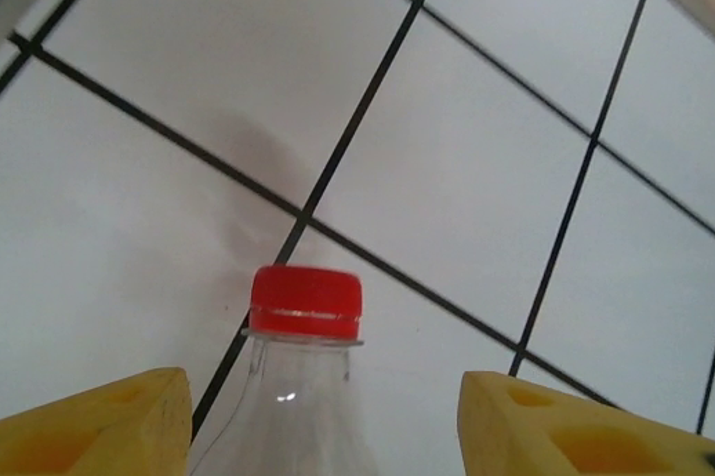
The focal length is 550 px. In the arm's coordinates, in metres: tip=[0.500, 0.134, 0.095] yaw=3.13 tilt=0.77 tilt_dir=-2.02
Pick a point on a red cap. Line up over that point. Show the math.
Red cap: pixel (308, 301)
Going straight down, the gripper lands at: (221, 361)
Error right in the picture ≈ 0.012 m
Error up in the picture ≈ 0.017 m
Picture right, in the arm's axes = (cos(yaw), sin(yaw)) = (cos(3.13), sin(3.13)) = (-1.000, 0.012)
Picture up, in the arm's axes = (-sin(yaw), cos(yaw)) = (-0.012, -1.000)
Move = error right × picture right + error up × picture up = 0.012 × (-1.000, 0.012) + 0.017 × (-0.012, -1.000) = (-0.012, -0.017) m
Target = tip + move = (0.500, 0.134) + (-0.012, -0.017) = (0.488, 0.117) m
Distance to move = √((-0.012)² + (-0.017)²) = 0.021 m
Already lined up (within 0.02 m)? 0.021 ≥ 0.02, so no
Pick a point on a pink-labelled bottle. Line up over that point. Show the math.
Pink-labelled bottle: pixel (289, 462)
Going straight down, the gripper lands at: (221, 361)
Error right in the picture ≈ 0.022 m
Error up in the picture ≈ -0.031 m
Picture right, in the arm's axes = (cos(yaw), sin(yaw)) = (cos(3.13), sin(3.13)) = (-1.000, 0.012)
Picture up, in the arm's axes = (-sin(yaw), cos(yaw)) = (-0.012, -1.000)
Move = error right × picture right + error up × picture up = 0.022 × (-1.000, 0.012) + (-0.031) × (-0.012, -1.000) = (-0.022, 0.031) m
Target = tip + move = (0.500, 0.134) + (-0.022, 0.031) = (0.478, 0.165) m
Distance to move = √((-0.022)² + 0.031²) = 0.038 m
Already lined up (within 0.02 m)? 0.038 ≥ 0.02, so no
